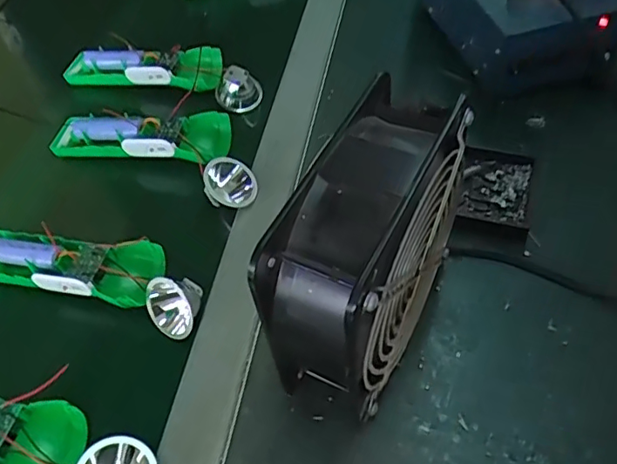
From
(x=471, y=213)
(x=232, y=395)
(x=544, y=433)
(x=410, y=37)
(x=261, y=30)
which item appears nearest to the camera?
(x=544, y=433)

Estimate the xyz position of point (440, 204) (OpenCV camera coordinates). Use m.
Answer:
(0.068, -0.014, 0.292)

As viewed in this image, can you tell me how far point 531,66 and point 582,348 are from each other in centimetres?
19.3

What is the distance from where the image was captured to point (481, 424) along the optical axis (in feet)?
1.07

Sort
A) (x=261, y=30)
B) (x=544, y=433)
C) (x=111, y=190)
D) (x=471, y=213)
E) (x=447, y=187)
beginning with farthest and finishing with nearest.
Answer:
(x=261, y=30) → (x=111, y=190) → (x=471, y=213) → (x=544, y=433) → (x=447, y=187)

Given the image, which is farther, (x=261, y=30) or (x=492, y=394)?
(x=261, y=30)

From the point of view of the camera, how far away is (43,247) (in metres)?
0.39

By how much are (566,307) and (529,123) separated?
147 millimetres

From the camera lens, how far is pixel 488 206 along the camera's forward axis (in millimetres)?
399

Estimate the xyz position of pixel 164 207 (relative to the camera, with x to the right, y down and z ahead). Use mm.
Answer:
(-125, -21, 491)

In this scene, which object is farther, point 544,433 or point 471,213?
point 471,213

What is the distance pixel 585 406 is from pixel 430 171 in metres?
0.16

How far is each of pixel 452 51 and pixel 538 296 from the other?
0.19m

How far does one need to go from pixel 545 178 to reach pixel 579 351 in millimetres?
127

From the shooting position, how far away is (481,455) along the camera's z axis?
316 millimetres

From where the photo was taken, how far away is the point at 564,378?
0.34m

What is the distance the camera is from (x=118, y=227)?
515 millimetres

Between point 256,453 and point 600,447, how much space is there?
19.1 centimetres

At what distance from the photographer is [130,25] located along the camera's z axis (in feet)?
2.00

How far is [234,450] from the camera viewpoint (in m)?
0.33

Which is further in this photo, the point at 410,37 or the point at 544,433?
the point at 410,37

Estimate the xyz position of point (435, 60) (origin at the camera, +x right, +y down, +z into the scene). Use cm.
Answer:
(10.0, -13.6, 45.0)

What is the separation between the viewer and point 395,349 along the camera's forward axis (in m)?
0.31
